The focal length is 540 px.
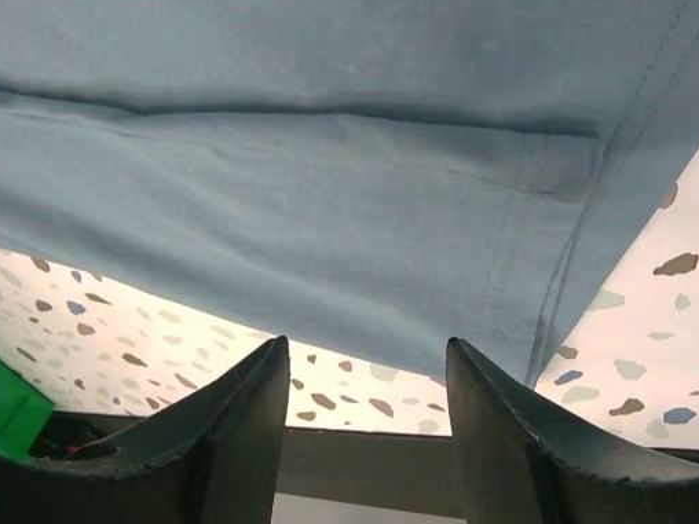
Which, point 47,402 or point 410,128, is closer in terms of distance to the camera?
point 410,128

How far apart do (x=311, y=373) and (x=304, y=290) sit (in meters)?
0.08

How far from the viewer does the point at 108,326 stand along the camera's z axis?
1.197 ft

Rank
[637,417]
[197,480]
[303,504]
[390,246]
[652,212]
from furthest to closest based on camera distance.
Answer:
[303,504]
[637,417]
[390,246]
[652,212]
[197,480]

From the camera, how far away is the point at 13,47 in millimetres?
212

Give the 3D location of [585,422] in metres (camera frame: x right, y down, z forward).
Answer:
(0.037, 0.025, 0.082)

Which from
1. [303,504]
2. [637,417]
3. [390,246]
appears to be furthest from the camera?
[303,504]

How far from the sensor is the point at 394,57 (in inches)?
6.47

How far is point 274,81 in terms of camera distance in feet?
0.61

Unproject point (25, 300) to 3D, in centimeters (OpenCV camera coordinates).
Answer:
(-22.2, 2.7, 37.7)

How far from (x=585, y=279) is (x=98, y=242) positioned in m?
0.24

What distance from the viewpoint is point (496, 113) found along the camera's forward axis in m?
0.17

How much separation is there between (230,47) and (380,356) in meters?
0.16

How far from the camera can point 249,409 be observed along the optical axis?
97 millimetres

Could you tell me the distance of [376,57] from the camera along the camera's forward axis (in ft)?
0.55

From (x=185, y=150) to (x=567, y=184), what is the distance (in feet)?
0.48

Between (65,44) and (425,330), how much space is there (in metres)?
0.19

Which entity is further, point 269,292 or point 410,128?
point 269,292

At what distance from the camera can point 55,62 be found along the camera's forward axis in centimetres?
21.1

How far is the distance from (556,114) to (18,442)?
0.53 metres

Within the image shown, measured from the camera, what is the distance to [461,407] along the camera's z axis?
11.5cm

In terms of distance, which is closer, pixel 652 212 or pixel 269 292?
pixel 652 212

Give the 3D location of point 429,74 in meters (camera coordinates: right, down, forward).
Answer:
(0.025, -0.057, 0.165)
